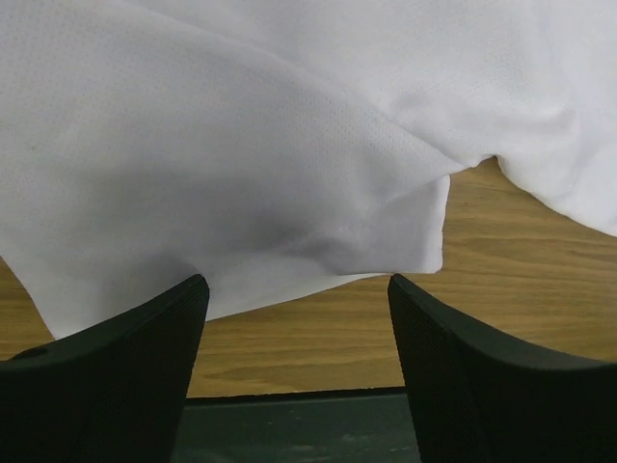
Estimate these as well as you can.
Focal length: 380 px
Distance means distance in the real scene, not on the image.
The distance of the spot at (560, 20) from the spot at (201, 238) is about 14.8 cm.
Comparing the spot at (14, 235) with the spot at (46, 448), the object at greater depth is the spot at (14, 235).
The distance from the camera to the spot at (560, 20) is 12.9 cm.
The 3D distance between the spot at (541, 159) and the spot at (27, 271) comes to 20.6 cm.
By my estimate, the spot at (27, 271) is 12.9 cm from the camera.
